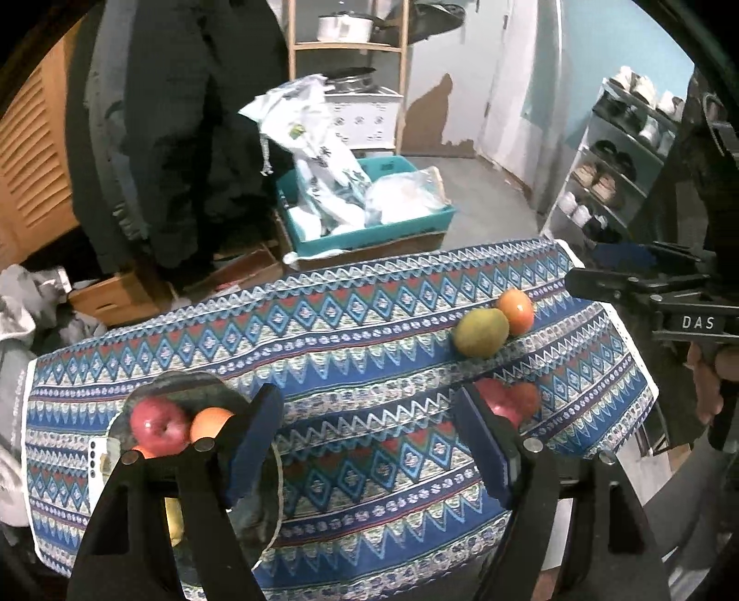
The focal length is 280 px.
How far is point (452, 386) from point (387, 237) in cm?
32.6

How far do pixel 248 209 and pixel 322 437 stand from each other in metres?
0.506

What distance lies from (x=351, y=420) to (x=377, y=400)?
1.62 inches

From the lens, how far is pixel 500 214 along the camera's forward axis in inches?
48.88

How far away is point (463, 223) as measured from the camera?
3.786 ft

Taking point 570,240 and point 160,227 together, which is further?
point 570,240

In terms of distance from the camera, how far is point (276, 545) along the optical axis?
8.01 inches

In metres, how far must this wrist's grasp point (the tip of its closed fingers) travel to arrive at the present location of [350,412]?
0.175

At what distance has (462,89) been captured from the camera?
1234 mm

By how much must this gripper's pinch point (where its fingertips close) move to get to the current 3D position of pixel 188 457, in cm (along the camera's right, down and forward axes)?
(-5.2, 0.8, -6.8)

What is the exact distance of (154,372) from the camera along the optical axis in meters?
0.301

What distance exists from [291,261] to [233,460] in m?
0.474

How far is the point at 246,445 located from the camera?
0.250 feet

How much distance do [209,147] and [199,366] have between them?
0.420 meters

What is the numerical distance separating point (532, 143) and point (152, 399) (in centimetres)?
193.5

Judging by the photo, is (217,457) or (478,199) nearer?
(217,457)

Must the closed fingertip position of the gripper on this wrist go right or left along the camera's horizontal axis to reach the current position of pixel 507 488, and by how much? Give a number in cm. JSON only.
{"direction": "right", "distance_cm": 3.8}

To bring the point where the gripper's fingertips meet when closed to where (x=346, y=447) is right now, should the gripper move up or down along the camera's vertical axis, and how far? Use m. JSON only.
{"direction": "down", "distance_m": 0.102}

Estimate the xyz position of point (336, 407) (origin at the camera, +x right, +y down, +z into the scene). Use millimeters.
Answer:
(-32, 100, 287)

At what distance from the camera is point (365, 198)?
558mm

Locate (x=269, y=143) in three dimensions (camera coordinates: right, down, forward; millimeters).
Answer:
(-201, -345, 482)

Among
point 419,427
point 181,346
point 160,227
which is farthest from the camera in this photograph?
point 160,227

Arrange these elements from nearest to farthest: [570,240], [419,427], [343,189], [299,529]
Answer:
1. [299,529]
2. [419,427]
3. [343,189]
4. [570,240]

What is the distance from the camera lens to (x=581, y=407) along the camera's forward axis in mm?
308

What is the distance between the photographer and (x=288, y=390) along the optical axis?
0.295 metres

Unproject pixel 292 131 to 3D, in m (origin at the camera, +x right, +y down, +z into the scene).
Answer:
(-0.131, -0.314, 0.408)

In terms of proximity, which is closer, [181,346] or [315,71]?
[181,346]
